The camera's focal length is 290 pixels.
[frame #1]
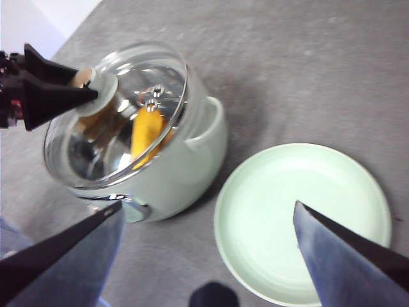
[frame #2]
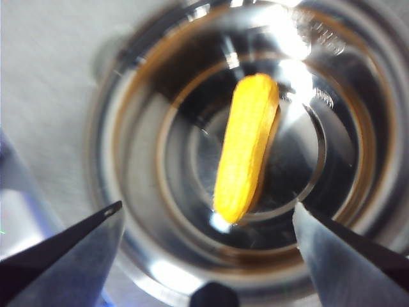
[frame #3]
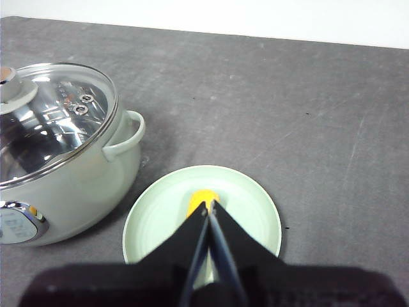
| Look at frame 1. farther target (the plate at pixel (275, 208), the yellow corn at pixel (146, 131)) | the yellow corn |
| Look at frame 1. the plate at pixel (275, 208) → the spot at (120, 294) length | 25 cm |
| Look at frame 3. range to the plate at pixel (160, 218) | 40 cm |
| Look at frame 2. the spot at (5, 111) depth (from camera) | 46 cm |
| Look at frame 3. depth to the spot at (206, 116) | 56 cm |
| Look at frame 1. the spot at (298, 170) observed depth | 39 cm |
